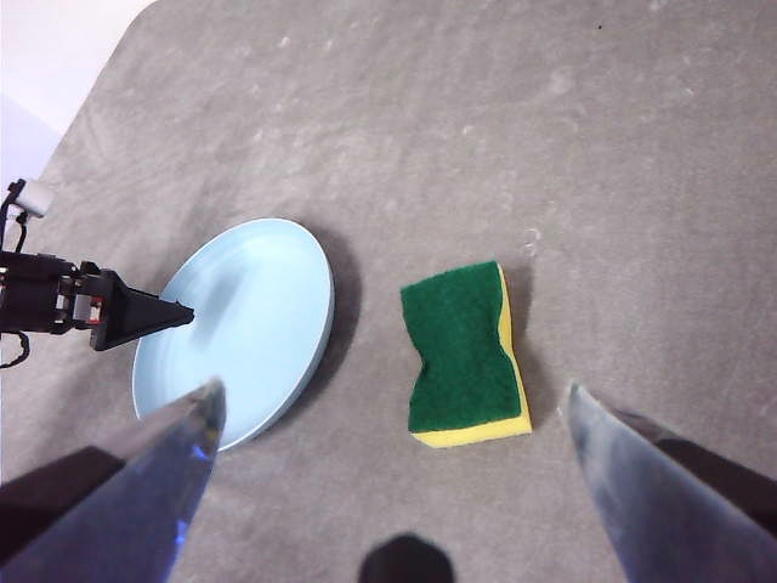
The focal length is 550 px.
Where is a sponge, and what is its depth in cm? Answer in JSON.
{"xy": [468, 400], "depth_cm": 30.3}
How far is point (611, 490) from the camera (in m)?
0.111
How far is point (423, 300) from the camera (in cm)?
34.5
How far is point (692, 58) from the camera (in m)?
0.370
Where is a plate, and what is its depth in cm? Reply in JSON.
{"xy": [257, 286], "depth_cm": 47.7}
